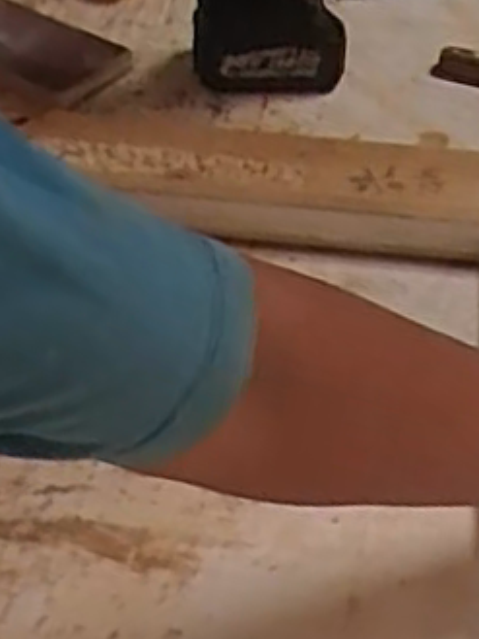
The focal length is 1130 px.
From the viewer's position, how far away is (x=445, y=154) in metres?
0.78

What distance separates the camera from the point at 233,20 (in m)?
0.87

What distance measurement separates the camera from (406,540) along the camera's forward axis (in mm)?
576

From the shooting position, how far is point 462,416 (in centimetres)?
43.7

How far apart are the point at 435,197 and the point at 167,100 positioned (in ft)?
0.78

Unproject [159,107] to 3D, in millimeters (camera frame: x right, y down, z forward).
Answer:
(-59, -159, 861)

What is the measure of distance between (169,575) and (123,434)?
0.23 meters

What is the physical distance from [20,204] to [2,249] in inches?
0.56

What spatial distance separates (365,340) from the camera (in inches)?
16.32

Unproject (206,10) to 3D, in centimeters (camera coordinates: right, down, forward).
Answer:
(-2.4, -23.0, 84.8)

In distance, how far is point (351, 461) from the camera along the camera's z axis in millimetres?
424

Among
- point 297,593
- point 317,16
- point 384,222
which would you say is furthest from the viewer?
point 317,16

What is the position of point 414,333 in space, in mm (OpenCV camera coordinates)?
(70, 5, 447)

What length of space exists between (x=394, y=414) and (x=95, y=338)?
0.464ft

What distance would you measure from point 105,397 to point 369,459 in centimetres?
13.3

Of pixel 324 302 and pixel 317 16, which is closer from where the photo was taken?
pixel 324 302

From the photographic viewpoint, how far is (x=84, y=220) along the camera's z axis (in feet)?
1.06

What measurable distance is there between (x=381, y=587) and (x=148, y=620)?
113mm

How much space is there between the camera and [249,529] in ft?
1.93

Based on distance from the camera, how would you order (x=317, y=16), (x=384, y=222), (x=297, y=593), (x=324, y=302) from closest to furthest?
1. (x=324, y=302)
2. (x=297, y=593)
3. (x=384, y=222)
4. (x=317, y=16)

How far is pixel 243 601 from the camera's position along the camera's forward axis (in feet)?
1.82

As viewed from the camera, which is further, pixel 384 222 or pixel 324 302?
pixel 384 222
